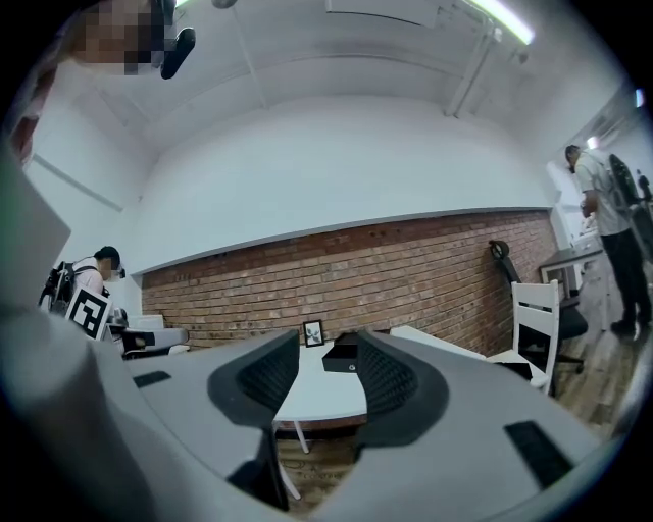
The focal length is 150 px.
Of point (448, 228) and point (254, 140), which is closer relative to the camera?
point (448, 228)

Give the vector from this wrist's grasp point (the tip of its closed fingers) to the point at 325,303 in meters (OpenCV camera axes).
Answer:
(-0.008, 0.224, 0.811)

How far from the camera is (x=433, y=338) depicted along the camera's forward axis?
59.3cm

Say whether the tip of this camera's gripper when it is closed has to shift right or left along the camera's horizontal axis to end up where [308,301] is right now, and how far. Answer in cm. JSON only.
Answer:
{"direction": "left", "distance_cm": 11.5}

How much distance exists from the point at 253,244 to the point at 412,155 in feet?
4.511

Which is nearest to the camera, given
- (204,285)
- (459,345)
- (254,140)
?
(459,345)

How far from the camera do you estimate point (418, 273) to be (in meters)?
0.935

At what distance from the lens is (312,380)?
450mm

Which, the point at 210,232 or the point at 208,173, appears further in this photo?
the point at 208,173

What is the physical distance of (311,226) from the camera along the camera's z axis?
889mm

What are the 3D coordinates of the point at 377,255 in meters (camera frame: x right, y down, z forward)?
(0.317, -0.018, 0.978)

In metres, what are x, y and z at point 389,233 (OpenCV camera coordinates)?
(0.417, -0.166, 1.009)

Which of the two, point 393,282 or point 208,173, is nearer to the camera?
point 393,282

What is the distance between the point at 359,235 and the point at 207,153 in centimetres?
169.0

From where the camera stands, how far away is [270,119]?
1.188 m

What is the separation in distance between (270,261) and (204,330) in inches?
29.03

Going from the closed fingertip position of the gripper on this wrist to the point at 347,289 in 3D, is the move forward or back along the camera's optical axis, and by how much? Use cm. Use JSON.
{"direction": "forward", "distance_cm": 82.7}

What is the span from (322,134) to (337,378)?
1.593 m

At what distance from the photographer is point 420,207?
89.7 cm

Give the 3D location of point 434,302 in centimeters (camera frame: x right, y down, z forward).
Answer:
(69.8, 29.3, 88.1)

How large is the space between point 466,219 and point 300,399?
1585 millimetres

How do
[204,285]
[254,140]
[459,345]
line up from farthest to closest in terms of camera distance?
[254,140] → [204,285] → [459,345]

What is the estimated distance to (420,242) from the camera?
3.236ft

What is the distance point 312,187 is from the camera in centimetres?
95.5

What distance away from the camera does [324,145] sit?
1.051 metres

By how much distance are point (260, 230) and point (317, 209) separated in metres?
0.377

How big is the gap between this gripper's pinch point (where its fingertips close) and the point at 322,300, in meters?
0.843
